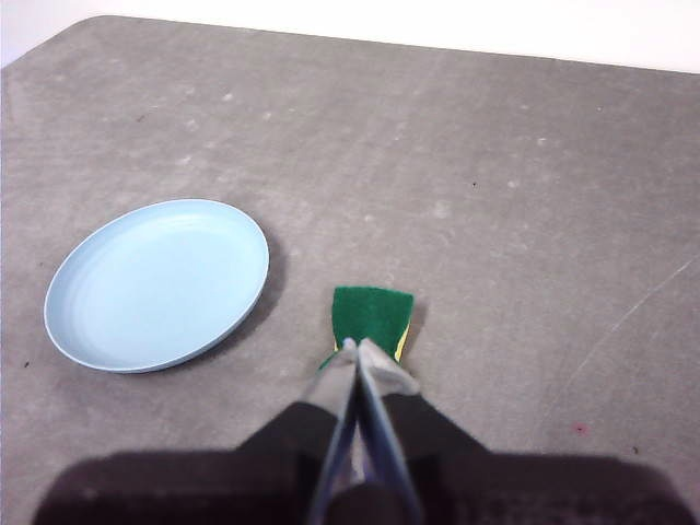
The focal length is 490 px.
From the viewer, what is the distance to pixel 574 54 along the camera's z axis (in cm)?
68.7

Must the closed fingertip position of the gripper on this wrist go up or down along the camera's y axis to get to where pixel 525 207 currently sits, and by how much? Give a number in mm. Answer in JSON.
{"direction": "up", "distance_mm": 81}

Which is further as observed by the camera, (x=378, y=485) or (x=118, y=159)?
(x=118, y=159)

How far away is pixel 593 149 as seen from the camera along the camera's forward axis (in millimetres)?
559

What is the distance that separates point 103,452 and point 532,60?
693mm

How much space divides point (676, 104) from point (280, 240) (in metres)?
0.506

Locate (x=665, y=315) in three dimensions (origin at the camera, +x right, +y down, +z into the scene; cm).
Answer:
(25.4, 4.5, 41.0)

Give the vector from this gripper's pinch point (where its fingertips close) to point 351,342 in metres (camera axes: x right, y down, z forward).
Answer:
(-0.002, -0.002, 0.009)

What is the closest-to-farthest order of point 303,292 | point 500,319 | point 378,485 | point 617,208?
point 378,485 < point 500,319 < point 303,292 < point 617,208

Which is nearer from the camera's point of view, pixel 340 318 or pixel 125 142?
pixel 340 318

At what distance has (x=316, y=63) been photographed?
2.445 feet

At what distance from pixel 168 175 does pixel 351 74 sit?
0.300 meters

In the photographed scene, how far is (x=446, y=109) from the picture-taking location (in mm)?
636

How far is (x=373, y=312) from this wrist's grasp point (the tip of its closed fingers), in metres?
0.261

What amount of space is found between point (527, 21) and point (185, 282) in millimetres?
568

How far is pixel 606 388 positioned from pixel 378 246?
0.759ft

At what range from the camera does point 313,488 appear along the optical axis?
70mm

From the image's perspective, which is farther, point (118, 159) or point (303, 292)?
point (118, 159)

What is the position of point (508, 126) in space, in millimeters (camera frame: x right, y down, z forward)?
(181, -164, 601)

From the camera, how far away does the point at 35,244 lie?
0.531 meters

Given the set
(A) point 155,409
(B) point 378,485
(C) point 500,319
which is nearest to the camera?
(B) point 378,485

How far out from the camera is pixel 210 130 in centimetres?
64.7

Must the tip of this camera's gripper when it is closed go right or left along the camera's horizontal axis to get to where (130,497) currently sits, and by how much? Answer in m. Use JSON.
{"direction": "left", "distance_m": 0.024}

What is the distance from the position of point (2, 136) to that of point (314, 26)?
0.485m

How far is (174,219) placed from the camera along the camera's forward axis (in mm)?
517

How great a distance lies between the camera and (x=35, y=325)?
45.8 centimetres

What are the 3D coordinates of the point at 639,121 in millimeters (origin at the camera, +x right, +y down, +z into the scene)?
(331, -164, 584)
